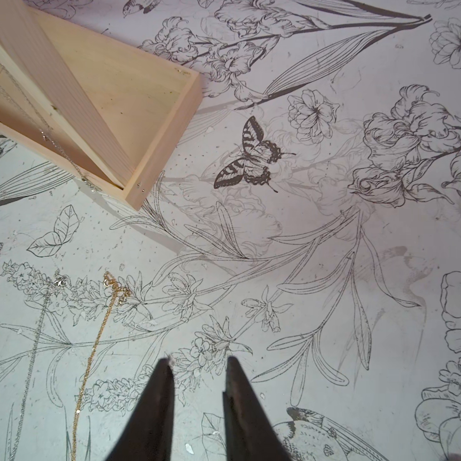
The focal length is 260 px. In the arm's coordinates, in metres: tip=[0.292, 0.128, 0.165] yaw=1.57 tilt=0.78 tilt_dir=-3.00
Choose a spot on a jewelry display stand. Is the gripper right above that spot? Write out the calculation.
Jewelry display stand: pixel (68, 103)
Going straight down, the gripper lands at: (219, 337)
Error right in the image ≈ -0.083 m
Error up in the image ≈ 0.134 m
Image right, in the arm's axes = (cos(yaw), sin(yaw)) = (cos(1.57), sin(1.57)) = (0.001, 1.000)
Image up, in the arm's axes = (-sin(yaw), cos(yaw)) = (-1.000, 0.001)
Move = error right × image right + error up × image up = -0.083 × (0.001, 1.000) + 0.134 × (-1.000, 0.001) = (-0.134, -0.083) m
Goal = tip + move = (0.292, 0.128) + (-0.134, -0.083) = (0.158, 0.045) m
Distance to move = √((-0.134)² + (-0.083)²) = 0.158 m
Lined up (within 0.02 m)? 0.158 ≥ 0.02, so no
